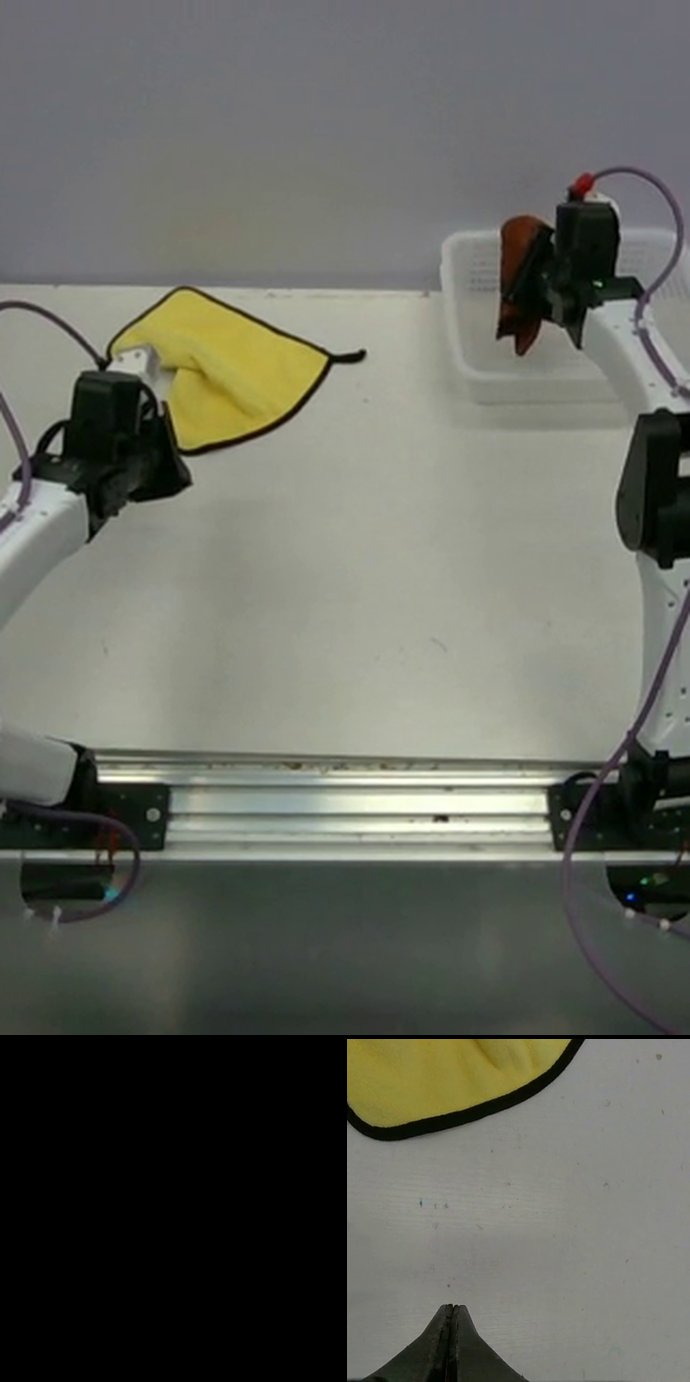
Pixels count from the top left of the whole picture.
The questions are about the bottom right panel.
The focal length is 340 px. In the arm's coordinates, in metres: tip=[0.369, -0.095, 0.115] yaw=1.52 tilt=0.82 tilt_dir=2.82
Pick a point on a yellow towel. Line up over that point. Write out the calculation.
Yellow towel: pixel (442, 1079)
Where the gripper would land: (420, 1277)
Gap right in the image ≈ 0.015 m
Gap up in the image ≈ 0.141 m
Image right, in the arm's axes = (cos(yaw), sin(yaw)) = (cos(1.52), sin(1.52)) = (0.051, 0.999)
Image up, in the arm's axes = (-sin(yaw), cos(yaw)) = (-0.999, 0.051)
Move = gap right × image right + gap up × image up = 0.015 × (0.051, 0.999) + 0.141 × (-0.999, 0.051) = (-0.140, 0.022) m
Target = tip + move = (0.369, -0.095) + (-0.140, 0.022) = (0.229, -0.073) m
Length of the move = √((-0.140)² + 0.022²) = 0.142 m
Already lined up (within 0.02 m)? 0.142 ≥ 0.02, so no
